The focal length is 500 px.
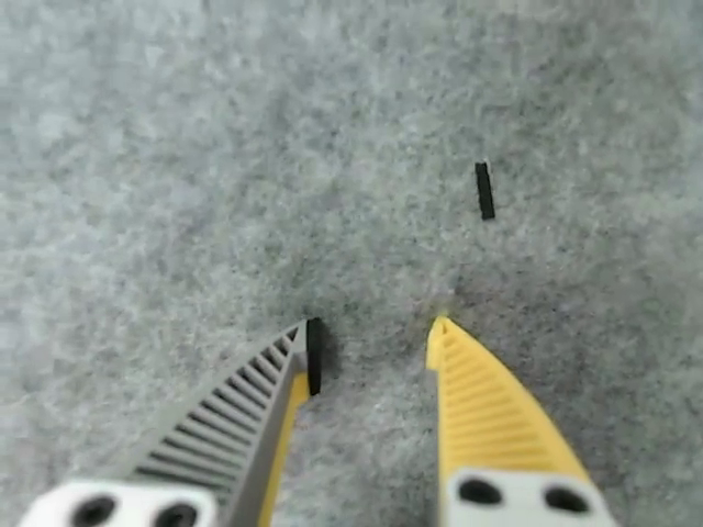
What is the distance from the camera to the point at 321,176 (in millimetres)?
129

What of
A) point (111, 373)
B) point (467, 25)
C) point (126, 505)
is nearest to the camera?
point (126, 505)

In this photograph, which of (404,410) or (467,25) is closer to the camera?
(467,25)

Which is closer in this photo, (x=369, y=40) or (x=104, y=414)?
(x=369, y=40)

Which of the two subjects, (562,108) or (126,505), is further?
(562,108)

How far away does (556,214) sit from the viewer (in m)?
0.130

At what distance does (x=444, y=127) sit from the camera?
12.6 cm

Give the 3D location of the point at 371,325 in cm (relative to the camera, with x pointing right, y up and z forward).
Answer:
(0.9, -1.9, 13.7)

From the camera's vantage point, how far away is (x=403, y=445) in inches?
5.73

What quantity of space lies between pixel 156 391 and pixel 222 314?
0.100 ft

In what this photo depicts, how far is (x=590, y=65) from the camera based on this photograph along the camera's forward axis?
0.122 metres

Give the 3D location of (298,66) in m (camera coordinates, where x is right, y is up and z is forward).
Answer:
(-0.010, 0.047, 0.123)

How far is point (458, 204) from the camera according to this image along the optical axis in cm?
13.0

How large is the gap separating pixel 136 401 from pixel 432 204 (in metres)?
0.100

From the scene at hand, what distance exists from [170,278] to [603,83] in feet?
0.397

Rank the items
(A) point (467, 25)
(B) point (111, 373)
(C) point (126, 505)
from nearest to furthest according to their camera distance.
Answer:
1. (C) point (126, 505)
2. (A) point (467, 25)
3. (B) point (111, 373)

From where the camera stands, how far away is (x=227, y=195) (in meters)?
0.130

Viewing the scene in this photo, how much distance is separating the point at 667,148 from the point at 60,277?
6.35 inches

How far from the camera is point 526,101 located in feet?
0.408

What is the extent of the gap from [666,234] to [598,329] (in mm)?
30

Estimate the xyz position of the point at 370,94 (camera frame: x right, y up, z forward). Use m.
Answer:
(0.008, 0.040, 0.124)

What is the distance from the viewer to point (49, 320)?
13.8 centimetres
